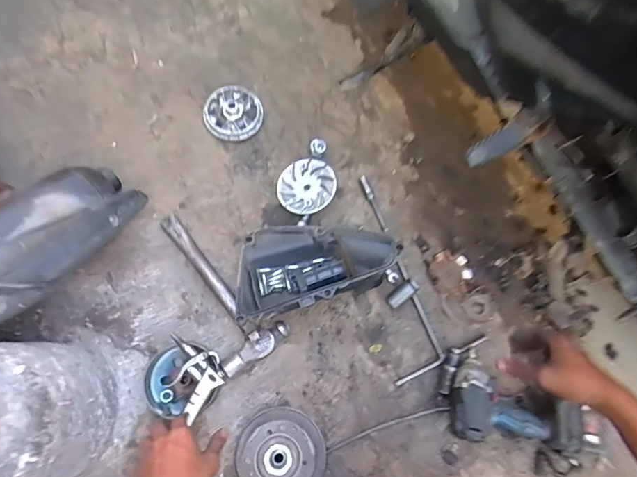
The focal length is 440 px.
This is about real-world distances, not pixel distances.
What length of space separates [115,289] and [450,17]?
0.701 meters

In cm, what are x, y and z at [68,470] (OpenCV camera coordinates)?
(-32.8, 30.6, 60.0)

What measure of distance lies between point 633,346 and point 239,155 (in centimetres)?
81.5

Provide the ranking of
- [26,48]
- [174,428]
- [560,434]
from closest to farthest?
[174,428] < [560,434] < [26,48]

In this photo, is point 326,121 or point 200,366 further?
point 326,121

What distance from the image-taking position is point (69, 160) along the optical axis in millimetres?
846

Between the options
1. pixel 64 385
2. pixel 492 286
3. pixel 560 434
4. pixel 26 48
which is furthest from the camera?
pixel 26 48

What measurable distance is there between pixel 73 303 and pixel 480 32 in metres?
0.783

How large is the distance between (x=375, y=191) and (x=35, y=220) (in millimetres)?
559

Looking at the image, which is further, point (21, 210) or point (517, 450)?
point (517, 450)

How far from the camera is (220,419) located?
2.409 feet

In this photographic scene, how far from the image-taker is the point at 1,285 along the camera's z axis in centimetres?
57.3

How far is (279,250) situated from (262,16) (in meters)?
0.524

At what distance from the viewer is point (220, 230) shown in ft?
2.697

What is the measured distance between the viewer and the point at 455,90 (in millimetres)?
907

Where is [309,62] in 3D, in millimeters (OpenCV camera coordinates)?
(-17, -368, 922)

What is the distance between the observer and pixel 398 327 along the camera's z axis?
2.577ft

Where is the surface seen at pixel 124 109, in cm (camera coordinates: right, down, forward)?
(-37.2, -24.9, 87.0)

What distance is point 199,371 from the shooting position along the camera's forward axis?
70.2 centimetres

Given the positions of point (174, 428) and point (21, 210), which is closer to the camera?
point (174, 428)

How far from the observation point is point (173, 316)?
778 millimetres

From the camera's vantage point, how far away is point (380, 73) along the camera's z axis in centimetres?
93.2

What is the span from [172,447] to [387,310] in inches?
16.51
